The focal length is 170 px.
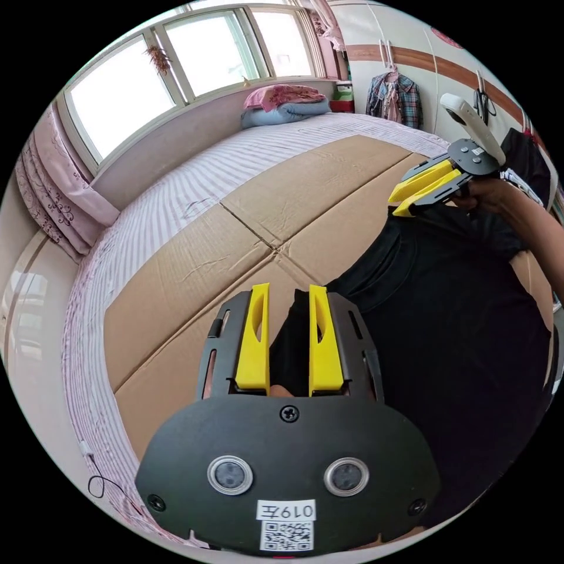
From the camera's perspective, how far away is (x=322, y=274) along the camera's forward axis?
290mm

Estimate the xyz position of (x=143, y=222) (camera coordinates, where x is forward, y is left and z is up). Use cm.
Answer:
(67.4, 77.8, 35.1)

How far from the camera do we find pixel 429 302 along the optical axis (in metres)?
0.211

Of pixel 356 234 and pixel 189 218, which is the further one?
pixel 189 218

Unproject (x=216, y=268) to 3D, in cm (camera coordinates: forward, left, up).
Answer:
(34.7, 15.0, 4.1)

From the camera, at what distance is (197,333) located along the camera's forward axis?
0.935 ft

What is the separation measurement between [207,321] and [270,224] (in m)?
0.256

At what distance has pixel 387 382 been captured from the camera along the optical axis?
180 millimetres

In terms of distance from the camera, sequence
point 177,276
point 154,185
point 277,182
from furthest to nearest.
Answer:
point 154,185
point 277,182
point 177,276

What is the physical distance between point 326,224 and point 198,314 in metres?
0.330

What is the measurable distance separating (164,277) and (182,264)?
0.213 ft

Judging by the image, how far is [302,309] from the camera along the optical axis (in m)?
0.244

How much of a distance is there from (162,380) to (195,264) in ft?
0.904

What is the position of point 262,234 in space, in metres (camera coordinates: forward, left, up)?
(0.369, 0.051, 0.120)

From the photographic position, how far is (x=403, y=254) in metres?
0.260

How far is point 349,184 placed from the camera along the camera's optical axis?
397 millimetres

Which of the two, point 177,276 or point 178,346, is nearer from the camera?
point 178,346

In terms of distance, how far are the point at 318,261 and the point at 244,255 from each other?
0.513 ft

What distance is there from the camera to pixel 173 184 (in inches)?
33.19

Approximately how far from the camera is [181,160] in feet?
3.881

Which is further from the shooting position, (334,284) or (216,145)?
(216,145)

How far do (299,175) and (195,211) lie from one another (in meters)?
0.407

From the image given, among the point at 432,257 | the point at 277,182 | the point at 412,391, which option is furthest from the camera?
the point at 277,182
